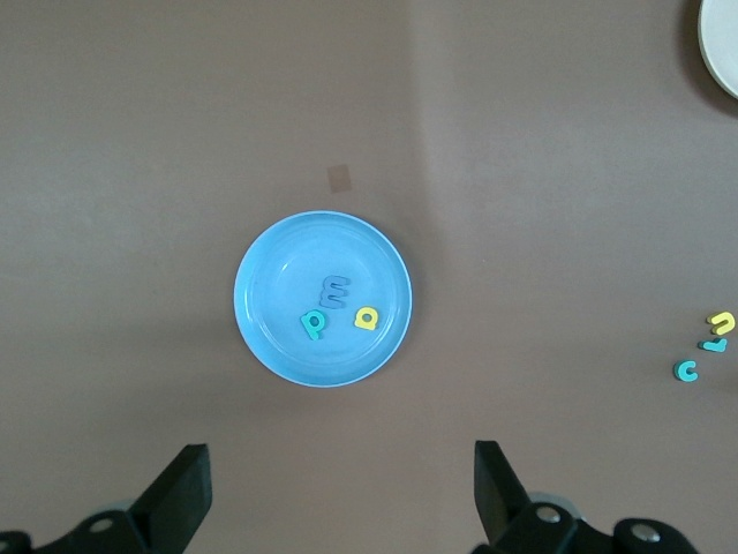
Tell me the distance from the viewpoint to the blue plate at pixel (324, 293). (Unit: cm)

51.4 centimeters

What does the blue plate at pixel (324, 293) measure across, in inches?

7.8 inches

